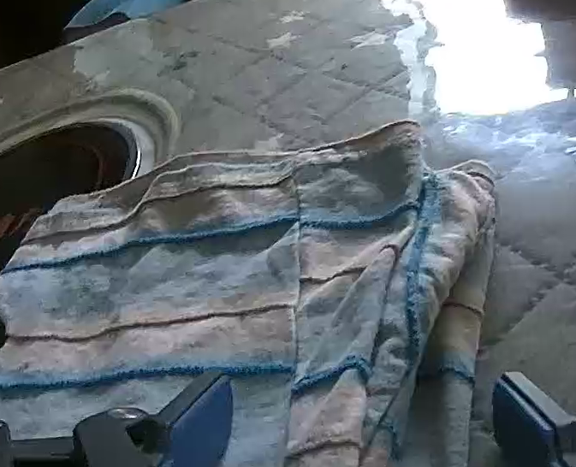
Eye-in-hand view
Q: Which is further into the scene, pixel (x=461, y=263) or pixel (x=319, y=93)? Return JSON.
A: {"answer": "pixel (x=319, y=93)"}
Q: Looking at this photo, what's the depth of pixel (x=342, y=239)? In inches, please. Return JSON.
A: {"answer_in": 8.1}
Q: How far from the camera would you say pixel (x=308, y=419) is? In inches, please. Return JSON.
A: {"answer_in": 6.2}
Q: Does the gap between the lens and pixel (x=161, y=138) exceed 23 inches? Return JSON.
A: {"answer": false}
Q: depth from camera for pixel (x=508, y=255)
In inches, please. Return JSON.
A: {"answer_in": 8.3}
